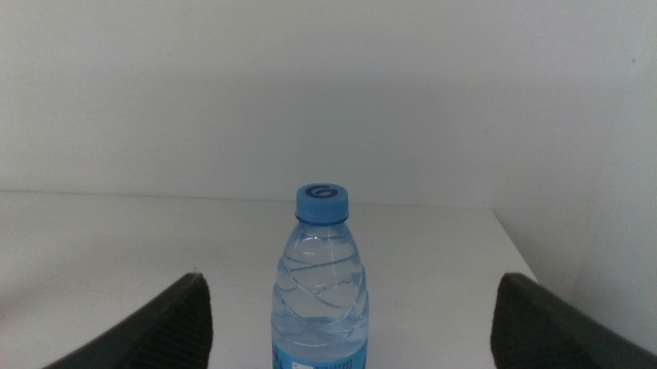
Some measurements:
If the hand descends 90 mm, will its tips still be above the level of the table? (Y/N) Y
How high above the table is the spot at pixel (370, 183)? about 33 mm
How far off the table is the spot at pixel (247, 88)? about 158 mm
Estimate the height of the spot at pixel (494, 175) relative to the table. about 55 mm
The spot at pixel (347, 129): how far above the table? about 109 mm
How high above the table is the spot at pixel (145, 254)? about 0 mm
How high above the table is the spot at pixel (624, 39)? about 239 mm
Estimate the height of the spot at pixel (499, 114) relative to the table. about 140 mm
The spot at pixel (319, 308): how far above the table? about 94 mm
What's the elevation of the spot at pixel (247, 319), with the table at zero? about 0 mm
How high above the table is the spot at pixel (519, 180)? about 49 mm
